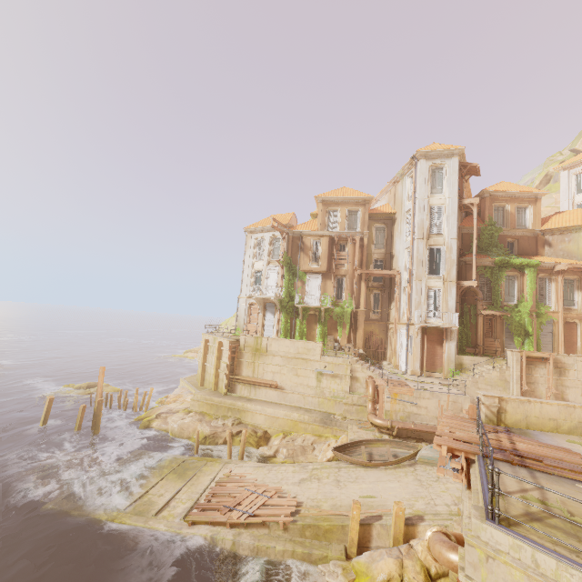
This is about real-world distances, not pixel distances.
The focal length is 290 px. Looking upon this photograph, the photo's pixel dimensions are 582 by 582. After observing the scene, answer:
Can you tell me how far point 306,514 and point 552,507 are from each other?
11.0 meters

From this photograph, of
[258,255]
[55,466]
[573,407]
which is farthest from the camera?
[258,255]

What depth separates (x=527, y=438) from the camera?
397 inches

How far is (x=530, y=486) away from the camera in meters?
6.96

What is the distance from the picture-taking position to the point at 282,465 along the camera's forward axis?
757 inches

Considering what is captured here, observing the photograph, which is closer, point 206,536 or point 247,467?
point 206,536

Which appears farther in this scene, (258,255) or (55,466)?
(258,255)

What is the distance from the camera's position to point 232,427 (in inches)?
936

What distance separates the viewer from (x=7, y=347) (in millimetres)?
66688

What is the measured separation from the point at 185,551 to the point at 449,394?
1748 centimetres

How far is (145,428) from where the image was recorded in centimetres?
2497

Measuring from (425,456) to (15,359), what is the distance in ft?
230

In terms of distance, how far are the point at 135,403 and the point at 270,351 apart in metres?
15.1

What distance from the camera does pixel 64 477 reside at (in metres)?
17.6

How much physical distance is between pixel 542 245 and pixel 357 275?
1857 centimetres

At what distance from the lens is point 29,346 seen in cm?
7044

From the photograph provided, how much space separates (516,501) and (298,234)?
28965mm

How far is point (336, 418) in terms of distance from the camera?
2297 cm

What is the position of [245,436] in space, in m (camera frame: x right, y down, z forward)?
(-3.23, 10.49, 20.91)

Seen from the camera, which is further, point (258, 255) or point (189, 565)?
point (258, 255)

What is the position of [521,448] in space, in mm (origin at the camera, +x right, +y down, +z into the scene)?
(7105, 4863, 8969)

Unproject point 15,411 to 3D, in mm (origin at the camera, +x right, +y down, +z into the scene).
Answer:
(-27742, 12111, 29250)

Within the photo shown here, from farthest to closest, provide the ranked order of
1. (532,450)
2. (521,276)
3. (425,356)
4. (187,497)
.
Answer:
(521,276)
(425,356)
(187,497)
(532,450)
